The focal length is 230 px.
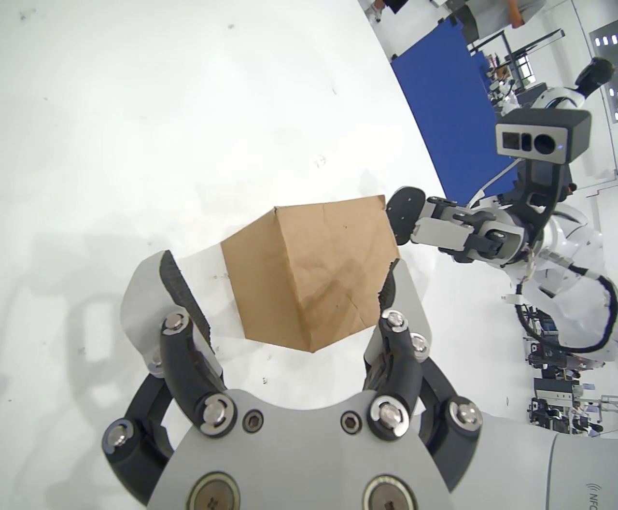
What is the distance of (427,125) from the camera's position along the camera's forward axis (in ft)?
2.789

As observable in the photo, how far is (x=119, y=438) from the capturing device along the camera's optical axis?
0.205ft

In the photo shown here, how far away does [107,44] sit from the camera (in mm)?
148

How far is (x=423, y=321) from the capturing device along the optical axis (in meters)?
0.089

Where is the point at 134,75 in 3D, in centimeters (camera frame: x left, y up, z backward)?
(12.2, 13.7, -15.8)

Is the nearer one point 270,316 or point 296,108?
point 270,316

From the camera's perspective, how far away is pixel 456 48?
2.230 ft

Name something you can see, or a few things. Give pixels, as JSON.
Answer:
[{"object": "carton", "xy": [309, 275]}]

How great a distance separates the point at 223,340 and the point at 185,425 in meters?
0.057

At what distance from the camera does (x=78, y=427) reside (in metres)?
0.111

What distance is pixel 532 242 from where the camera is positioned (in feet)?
0.734

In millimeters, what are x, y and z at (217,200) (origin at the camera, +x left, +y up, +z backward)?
(67, 49, -186)

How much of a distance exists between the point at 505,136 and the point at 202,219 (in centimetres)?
27.2

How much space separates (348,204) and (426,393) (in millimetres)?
107

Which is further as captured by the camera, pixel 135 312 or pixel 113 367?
pixel 113 367

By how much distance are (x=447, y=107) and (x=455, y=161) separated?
7.68 inches

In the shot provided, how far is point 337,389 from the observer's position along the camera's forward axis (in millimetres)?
235

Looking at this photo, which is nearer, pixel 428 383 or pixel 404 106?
pixel 428 383
